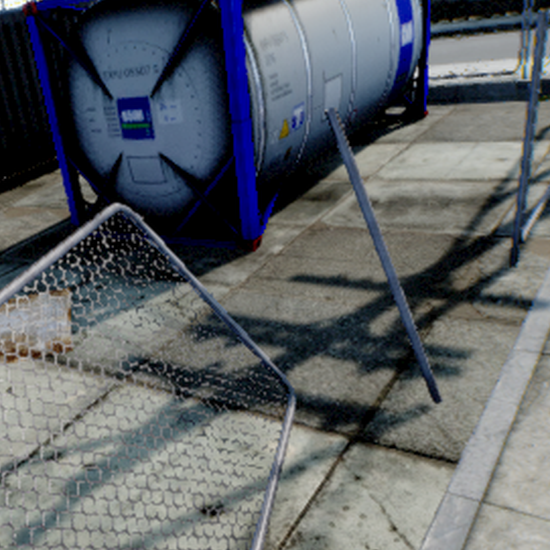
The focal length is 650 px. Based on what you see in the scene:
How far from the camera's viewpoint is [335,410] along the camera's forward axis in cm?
488

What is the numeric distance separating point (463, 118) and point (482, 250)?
6.29 meters

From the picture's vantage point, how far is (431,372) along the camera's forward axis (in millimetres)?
4834

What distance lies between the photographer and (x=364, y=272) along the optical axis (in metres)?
7.14

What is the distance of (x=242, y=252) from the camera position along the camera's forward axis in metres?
7.99

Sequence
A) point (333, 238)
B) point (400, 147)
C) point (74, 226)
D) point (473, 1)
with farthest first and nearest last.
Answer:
point (473, 1) → point (400, 147) → point (74, 226) → point (333, 238)

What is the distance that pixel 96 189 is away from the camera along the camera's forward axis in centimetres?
877

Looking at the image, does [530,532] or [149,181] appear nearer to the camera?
[530,532]

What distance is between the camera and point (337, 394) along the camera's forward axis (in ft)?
16.7

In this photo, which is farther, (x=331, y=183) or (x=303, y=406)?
(x=331, y=183)

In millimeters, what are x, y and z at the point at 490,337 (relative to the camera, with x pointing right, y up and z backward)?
(1688, -554, -5734)

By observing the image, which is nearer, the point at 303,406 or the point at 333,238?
the point at 303,406

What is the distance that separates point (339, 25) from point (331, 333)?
5.38 m

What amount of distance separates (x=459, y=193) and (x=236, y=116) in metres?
3.34

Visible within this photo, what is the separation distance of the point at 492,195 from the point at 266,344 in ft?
14.4

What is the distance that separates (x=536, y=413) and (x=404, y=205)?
4.58m

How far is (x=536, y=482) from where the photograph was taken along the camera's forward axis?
4.13 metres

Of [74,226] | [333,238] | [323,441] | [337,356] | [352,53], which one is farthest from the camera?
[352,53]

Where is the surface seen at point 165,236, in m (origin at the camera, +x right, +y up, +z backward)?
(-1.47, 0.48, -8.52)

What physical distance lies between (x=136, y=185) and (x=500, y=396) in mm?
5289

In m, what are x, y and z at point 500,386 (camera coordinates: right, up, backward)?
(1.58, -0.84, -5.08)

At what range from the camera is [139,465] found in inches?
172

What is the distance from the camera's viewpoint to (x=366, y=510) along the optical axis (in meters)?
3.93
